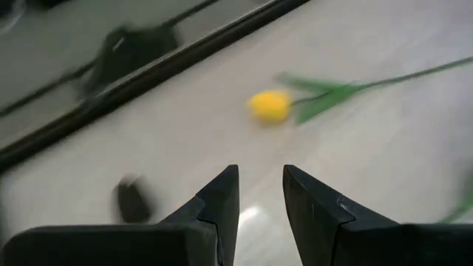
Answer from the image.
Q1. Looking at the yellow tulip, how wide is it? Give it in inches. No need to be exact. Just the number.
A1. 2

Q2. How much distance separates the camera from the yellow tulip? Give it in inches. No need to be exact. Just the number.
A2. 11

